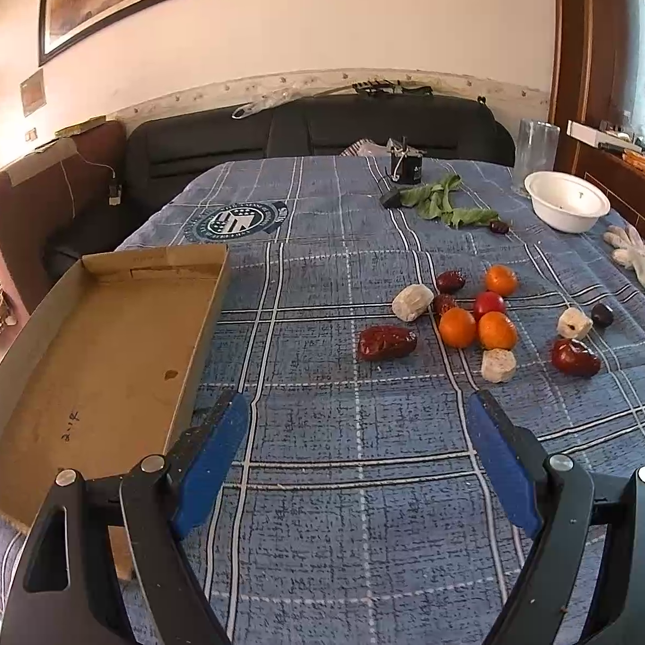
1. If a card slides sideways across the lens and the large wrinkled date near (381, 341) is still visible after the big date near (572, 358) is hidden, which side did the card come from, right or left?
Right
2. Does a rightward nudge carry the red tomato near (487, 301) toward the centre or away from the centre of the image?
Away from the centre
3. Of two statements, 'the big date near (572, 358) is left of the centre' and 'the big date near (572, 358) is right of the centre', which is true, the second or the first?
The second
